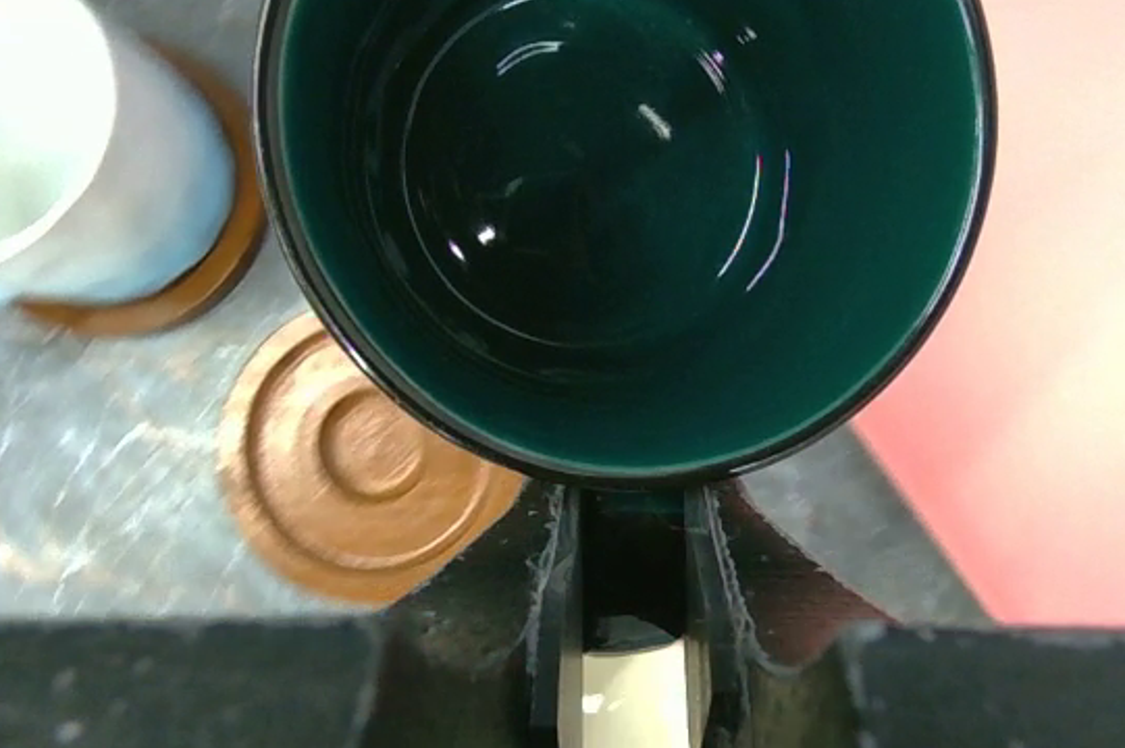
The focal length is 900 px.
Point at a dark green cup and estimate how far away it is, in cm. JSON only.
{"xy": [626, 138], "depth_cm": 15.5}
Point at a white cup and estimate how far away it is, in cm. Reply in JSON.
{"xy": [3, 158], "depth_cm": 30.3}
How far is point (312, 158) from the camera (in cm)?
10.9
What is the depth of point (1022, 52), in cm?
34.5
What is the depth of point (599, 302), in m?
0.158
